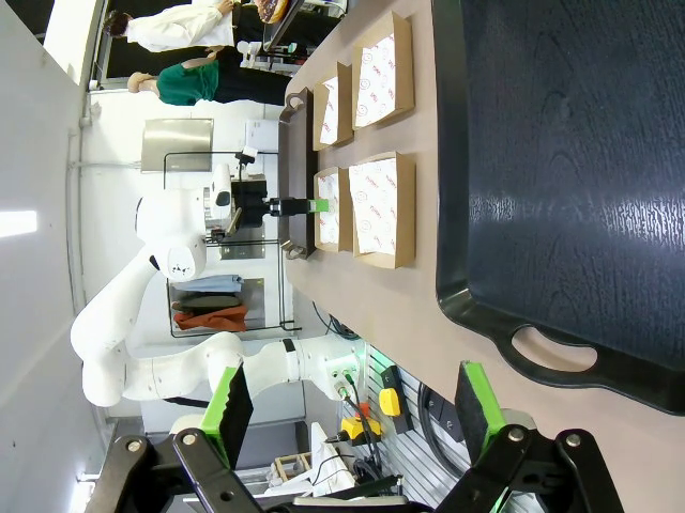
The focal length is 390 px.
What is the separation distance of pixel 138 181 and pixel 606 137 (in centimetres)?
414.0

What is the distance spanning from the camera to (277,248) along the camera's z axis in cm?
419.6

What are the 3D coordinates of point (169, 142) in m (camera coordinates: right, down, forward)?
(-1.833, -1.267, 3.582)

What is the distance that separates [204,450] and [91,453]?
4.62 m

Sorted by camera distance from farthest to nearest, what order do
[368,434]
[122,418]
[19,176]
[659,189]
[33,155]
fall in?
1. [122,418]
2. [33,155]
3. [19,176]
4. [368,434]
5. [659,189]

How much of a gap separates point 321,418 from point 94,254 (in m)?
2.94

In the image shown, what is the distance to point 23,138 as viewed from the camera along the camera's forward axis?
1.99 m

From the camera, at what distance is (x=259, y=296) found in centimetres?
422.3

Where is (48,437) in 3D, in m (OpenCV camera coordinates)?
(-2.460, 1.419, 2.285)

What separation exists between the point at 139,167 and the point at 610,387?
4188mm

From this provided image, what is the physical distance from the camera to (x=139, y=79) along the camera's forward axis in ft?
7.44

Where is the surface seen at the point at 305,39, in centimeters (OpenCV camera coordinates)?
(-25.6, -138.2, 208.4)

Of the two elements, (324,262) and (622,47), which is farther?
(324,262)

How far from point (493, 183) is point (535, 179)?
0.05 metres

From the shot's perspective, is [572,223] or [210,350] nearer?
[572,223]

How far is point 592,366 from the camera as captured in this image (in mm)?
225

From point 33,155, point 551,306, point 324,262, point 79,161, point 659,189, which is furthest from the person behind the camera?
point 79,161

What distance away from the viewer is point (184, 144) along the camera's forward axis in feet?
11.95

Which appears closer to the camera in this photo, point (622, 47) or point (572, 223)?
point (622, 47)

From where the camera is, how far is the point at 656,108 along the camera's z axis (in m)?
0.17

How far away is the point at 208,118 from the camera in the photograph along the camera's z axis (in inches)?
144.72

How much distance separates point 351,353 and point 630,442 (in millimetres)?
826

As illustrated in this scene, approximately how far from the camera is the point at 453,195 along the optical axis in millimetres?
369
